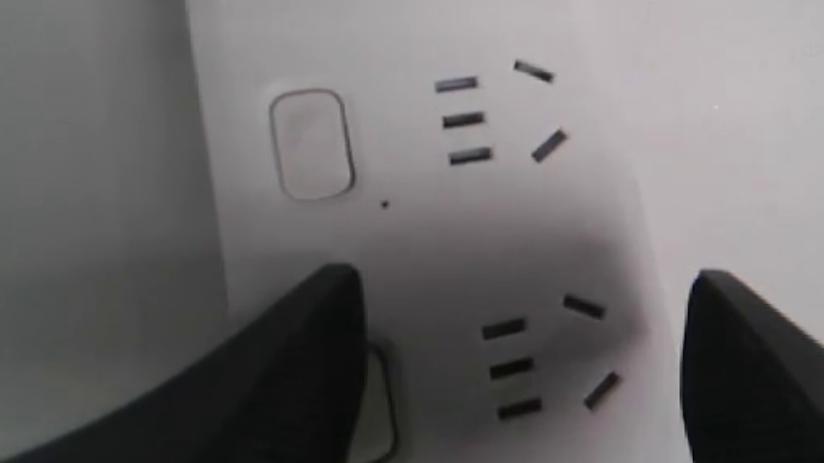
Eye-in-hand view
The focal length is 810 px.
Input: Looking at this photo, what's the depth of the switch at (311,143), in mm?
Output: Roughly 127 millimetres from the viewpoint.
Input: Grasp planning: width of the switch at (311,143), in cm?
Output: Around 1.1 centimetres across.
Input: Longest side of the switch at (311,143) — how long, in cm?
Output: Best guess, 1.7 centimetres.
